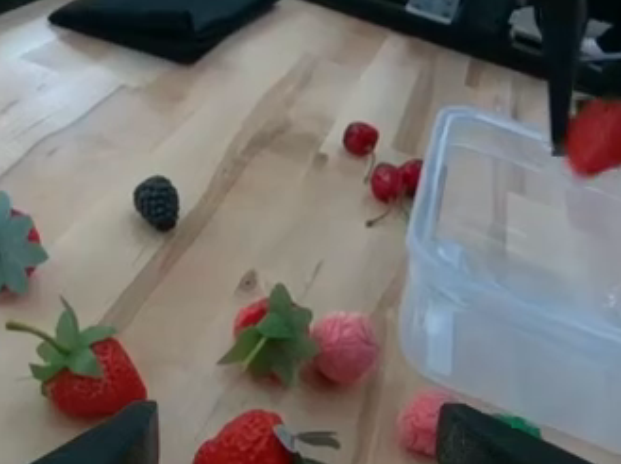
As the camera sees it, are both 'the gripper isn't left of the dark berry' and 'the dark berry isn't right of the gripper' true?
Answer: yes
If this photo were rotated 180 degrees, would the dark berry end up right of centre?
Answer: yes
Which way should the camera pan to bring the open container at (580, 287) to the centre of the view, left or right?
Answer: right
